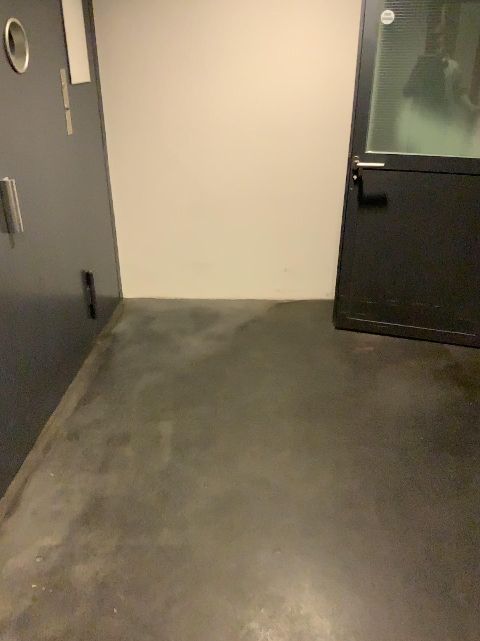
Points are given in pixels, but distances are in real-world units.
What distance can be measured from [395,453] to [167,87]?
2.37 m

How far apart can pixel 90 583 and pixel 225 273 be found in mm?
2294

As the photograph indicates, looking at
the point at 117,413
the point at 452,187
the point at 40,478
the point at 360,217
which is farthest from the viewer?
the point at 360,217

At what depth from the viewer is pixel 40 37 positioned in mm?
2281

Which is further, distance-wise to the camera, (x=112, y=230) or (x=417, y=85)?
(x=112, y=230)

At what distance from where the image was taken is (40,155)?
7.47 feet

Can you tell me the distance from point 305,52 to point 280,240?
3.68 ft

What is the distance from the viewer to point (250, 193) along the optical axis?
11.2 feet

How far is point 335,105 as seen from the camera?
316cm

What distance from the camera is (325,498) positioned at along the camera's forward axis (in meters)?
2.01

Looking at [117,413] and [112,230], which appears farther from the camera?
[112,230]

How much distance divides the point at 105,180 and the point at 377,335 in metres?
1.93

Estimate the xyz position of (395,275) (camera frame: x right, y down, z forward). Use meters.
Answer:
(0.89, -0.22, 3.04)

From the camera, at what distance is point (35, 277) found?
2258mm

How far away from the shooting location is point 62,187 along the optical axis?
101 inches

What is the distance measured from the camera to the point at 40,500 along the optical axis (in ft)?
6.60

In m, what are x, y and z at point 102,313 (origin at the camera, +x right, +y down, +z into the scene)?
(-0.84, 0.00, 3.29)

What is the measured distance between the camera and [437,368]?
284cm

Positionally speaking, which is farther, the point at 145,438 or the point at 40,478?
the point at 145,438

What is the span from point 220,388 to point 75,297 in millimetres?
880

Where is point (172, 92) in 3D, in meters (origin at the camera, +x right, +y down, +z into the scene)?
(-0.39, -1.30, 3.16)

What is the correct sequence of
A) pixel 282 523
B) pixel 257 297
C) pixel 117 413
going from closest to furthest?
pixel 282 523
pixel 117 413
pixel 257 297

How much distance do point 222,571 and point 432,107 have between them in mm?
2289
